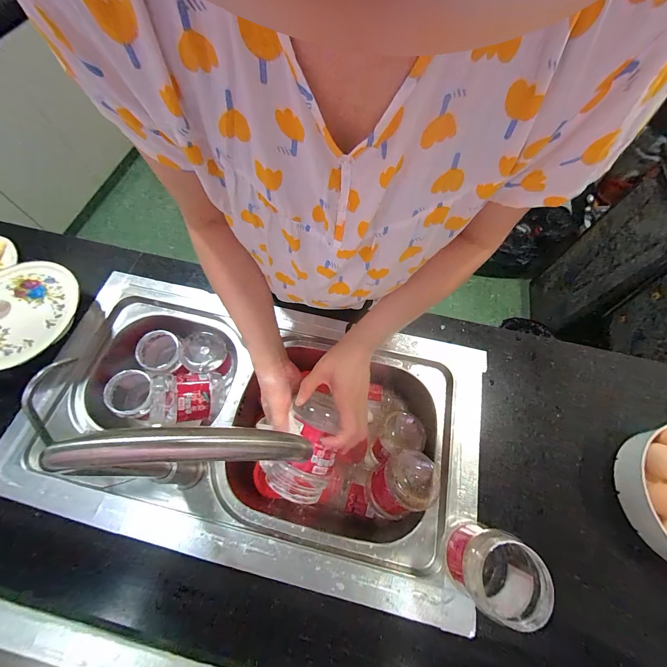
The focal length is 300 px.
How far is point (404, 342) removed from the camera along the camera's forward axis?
62.3cm

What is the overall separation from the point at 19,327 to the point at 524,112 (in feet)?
2.42

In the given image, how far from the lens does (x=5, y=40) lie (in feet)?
3.66

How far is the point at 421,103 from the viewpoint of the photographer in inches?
7.64

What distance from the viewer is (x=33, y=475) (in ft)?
1.55

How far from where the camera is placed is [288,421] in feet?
1.35

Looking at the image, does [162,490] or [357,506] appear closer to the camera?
[162,490]

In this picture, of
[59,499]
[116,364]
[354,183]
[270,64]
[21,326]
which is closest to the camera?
[270,64]

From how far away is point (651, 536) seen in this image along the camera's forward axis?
0.44 meters

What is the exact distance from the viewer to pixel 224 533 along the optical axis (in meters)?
0.46

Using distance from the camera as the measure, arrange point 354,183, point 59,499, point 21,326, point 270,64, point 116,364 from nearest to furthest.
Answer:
point 270,64 < point 354,183 < point 59,499 < point 21,326 < point 116,364

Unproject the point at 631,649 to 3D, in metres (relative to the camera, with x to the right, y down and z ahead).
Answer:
(0.459, 0.486, 0.460)

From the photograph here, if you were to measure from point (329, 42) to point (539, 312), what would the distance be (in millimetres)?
1437

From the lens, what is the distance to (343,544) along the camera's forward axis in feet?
1.55

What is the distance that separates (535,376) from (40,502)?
0.87 m

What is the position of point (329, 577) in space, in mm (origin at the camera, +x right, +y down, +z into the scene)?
(-5, 364, 445)

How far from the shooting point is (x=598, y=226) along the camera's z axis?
1092 millimetres

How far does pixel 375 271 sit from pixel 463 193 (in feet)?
0.36

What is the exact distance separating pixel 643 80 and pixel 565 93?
0.137 feet

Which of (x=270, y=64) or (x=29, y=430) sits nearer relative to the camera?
(x=270, y=64)

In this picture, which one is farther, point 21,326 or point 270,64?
point 21,326

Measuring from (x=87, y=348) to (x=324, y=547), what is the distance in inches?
22.30

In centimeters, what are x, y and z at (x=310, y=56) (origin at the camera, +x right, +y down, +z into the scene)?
(-1.4, -16.6, 17.9)
